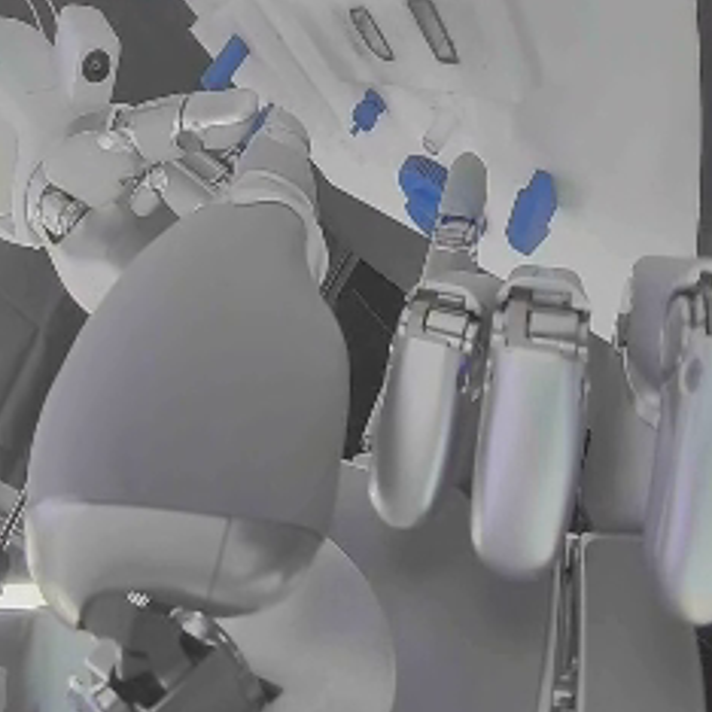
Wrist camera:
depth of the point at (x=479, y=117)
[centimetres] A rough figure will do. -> 15 centimetres.
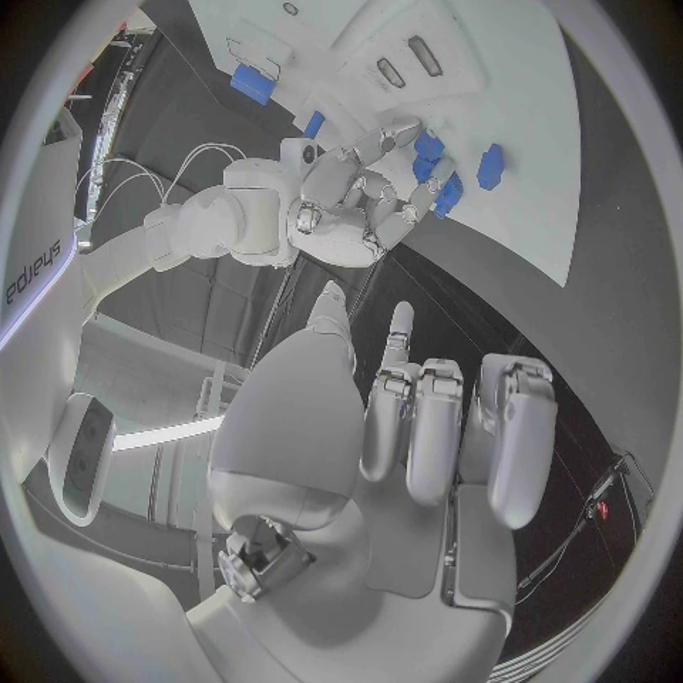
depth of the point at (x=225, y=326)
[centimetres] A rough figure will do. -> 104 centimetres.
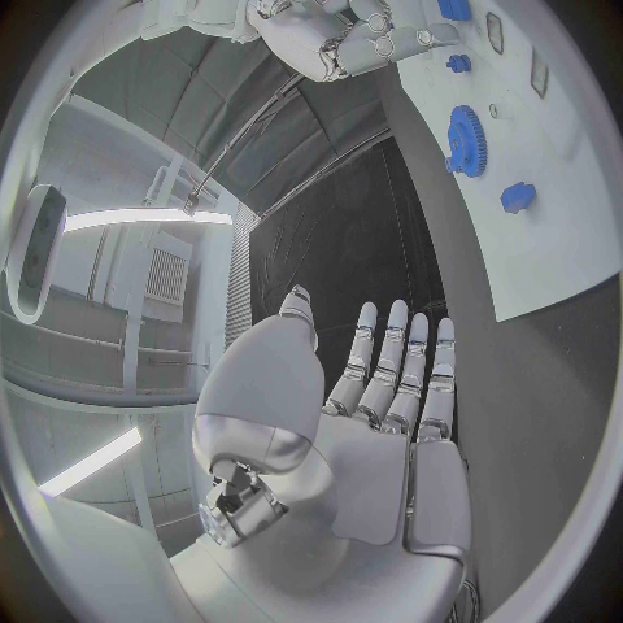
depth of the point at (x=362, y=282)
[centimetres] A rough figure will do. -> 80 centimetres.
